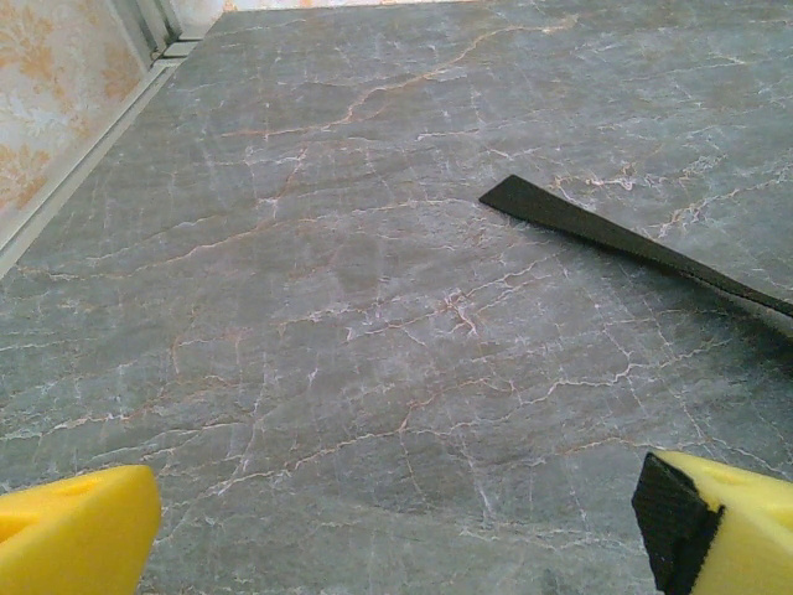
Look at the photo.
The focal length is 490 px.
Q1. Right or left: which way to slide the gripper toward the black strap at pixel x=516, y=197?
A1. right

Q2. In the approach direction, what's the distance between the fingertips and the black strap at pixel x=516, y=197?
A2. 16.2 centimetres

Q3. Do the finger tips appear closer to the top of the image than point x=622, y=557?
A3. yes

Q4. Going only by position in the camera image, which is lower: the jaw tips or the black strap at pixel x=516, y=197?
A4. the jaw tips

